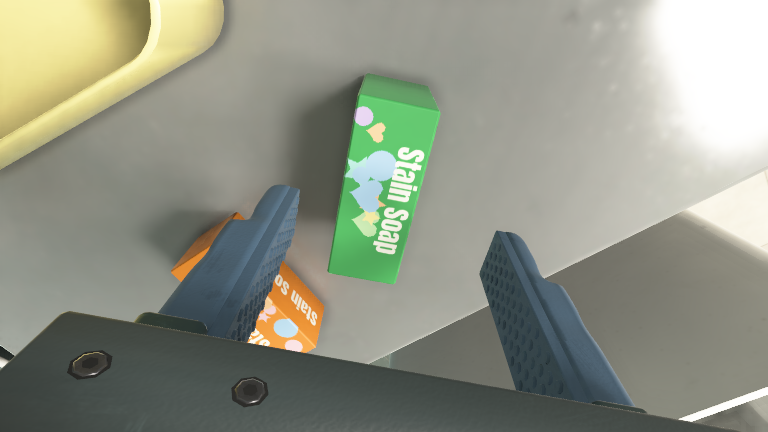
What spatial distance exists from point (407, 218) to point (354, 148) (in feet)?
0.134

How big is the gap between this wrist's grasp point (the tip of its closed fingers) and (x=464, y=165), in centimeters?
10.8

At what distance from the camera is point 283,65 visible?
0.221m

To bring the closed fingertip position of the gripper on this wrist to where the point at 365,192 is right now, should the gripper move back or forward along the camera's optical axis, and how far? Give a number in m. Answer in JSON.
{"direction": "forward", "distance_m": 0.035}

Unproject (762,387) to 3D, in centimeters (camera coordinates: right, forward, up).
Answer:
(28.3, 31.1, -12.8)

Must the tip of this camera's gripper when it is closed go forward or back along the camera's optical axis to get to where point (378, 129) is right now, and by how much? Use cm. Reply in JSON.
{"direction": "forward", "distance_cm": 2.2}

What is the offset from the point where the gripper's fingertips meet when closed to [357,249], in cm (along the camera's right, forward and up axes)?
(-1.6, 4.9, -1.0)

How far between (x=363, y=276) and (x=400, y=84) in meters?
0.098

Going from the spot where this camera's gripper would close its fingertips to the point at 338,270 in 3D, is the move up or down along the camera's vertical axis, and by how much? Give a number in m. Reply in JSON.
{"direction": "down", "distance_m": 0.021}

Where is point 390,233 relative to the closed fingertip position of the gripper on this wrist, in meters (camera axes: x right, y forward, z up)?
(0.000, 0.045, -0.002)

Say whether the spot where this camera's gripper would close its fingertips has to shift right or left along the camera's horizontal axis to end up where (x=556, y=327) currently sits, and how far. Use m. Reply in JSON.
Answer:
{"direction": "right", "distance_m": 0.040}

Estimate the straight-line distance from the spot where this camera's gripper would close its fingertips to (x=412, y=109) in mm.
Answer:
54

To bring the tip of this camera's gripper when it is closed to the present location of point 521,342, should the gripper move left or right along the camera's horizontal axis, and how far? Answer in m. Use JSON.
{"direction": "right", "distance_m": 0.033}

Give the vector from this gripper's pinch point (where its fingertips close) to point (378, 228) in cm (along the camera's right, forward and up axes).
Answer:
(-0.6, 4.4, 0.0)

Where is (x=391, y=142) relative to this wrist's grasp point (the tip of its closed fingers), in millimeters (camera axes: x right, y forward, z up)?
(0, 25, 37)

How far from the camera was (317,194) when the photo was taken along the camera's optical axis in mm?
254

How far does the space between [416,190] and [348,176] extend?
0.031 metres

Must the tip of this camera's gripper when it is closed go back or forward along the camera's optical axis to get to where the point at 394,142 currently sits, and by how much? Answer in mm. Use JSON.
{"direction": "forward", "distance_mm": 25}

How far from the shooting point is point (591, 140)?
0.237m

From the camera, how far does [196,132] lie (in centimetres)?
23.8
